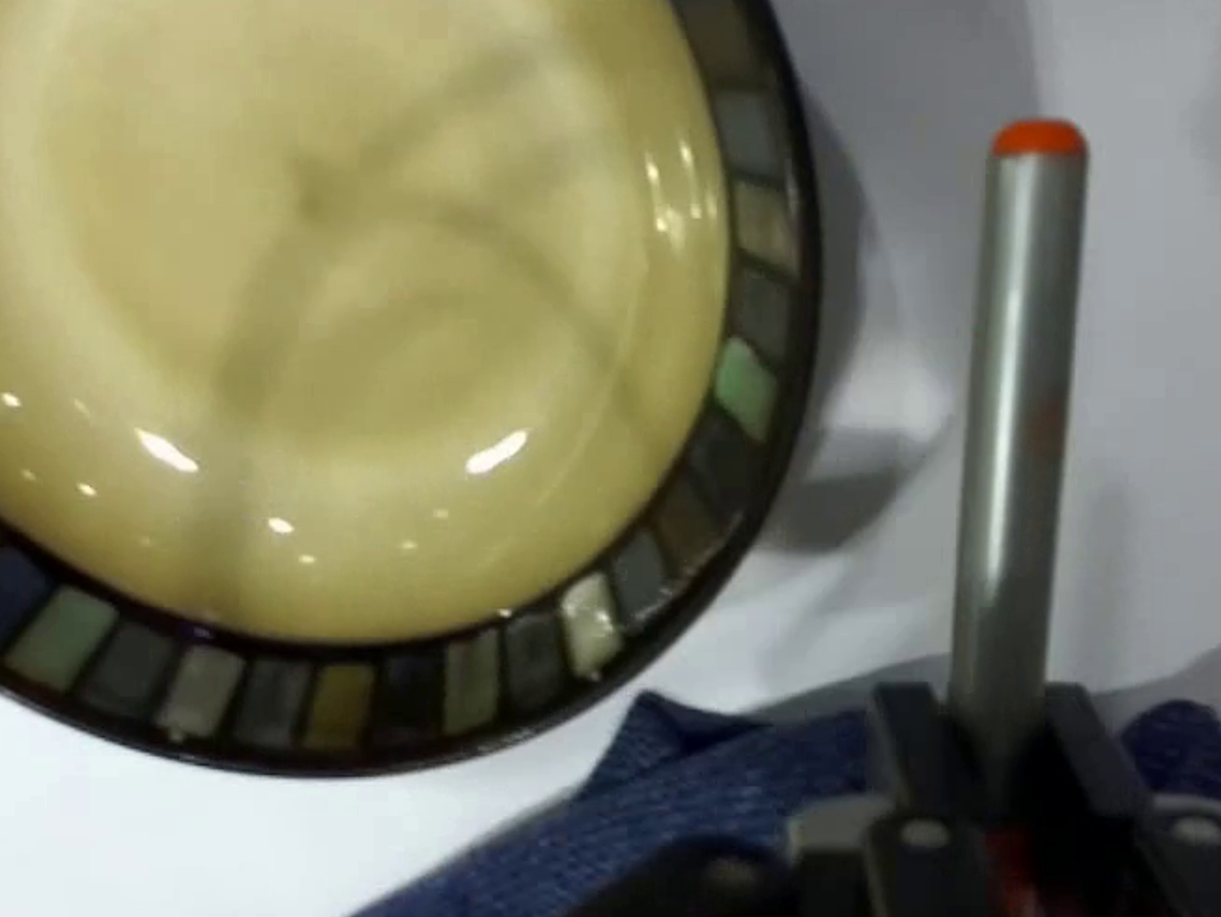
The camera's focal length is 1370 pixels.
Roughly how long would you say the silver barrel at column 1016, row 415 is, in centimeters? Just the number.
7.1
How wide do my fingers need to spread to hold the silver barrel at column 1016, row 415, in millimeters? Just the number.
11
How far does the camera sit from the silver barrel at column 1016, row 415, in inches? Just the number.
5.7
